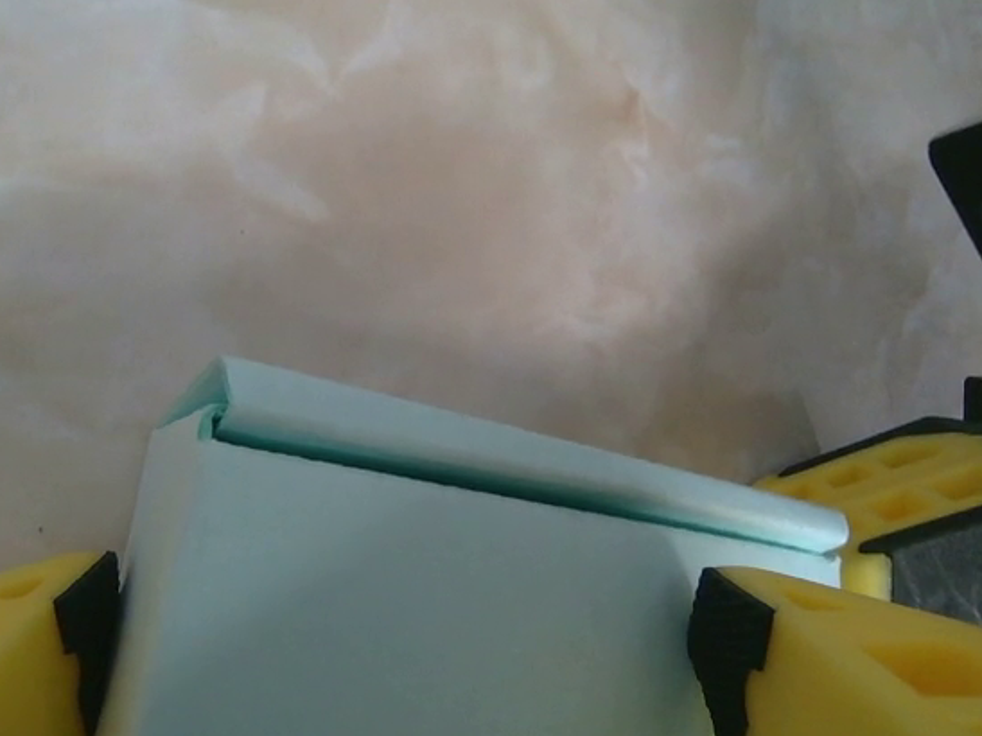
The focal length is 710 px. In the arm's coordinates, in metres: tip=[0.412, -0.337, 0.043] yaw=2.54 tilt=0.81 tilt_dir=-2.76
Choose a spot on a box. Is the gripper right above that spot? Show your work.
Box: at (404, 604)
Spot straight below the gripper: (416, 597)
Gap right in the image: about -0.012 m
Gap up in the image: about 0.003 m
Image right, in the arm's axes = (cos(yaw), sin(yaw)) = (cos(2.54), sin(2.54)) = (-0.824, 0.566)
Image up, in the arm's axes = (-sin(yaw), cos(yaw)) = (-0.566, -0.824)
Move = gap right * image right + gap up * image up = -0.012 * (-0.824, 0.566) + 0.003 * (-0.566, -0.824) = (0.008, -0.009) m
New position = tip + move = (0.412, -0.337) + (0.008, -0.009) = (0.420, -0.346) m
Distance to move = sqrt(0.008^2 + (-0.009)^2) = 0.012 m
Lined up (within 0.02 m)? 0.012 < 0.02, so yes
